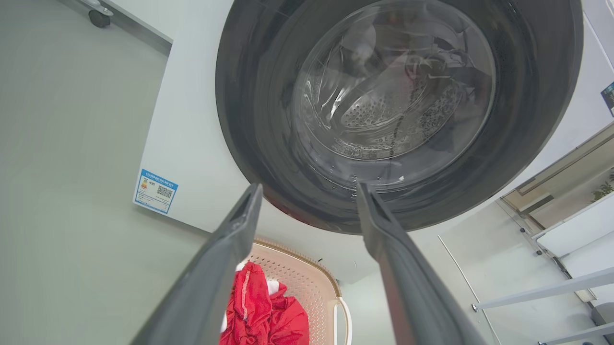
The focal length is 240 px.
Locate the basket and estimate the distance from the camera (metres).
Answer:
[307, 282], 0.528 metres

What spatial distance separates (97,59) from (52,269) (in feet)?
2.171

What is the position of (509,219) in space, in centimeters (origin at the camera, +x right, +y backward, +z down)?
(228.2, -257.6, 40.8)

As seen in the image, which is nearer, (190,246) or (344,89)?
(344,89)

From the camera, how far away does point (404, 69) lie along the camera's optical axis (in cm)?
33.6

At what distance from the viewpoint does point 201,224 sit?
0.537 m

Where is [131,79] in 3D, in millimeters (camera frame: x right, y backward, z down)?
(-563, -726, -333)

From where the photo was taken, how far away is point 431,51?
30.8 centimetres

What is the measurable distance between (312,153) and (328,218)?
13.4 centimetres

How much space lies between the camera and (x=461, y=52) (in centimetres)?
29.6

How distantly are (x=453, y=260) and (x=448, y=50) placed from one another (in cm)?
139.5

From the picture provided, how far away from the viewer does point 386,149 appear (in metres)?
0.429

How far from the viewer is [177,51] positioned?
0.302 m

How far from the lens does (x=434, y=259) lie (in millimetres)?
1243

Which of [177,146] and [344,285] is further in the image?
[344,285]

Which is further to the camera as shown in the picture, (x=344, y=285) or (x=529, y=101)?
(x=344, y=285)

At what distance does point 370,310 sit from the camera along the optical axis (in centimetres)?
77.5

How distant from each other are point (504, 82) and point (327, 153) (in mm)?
265
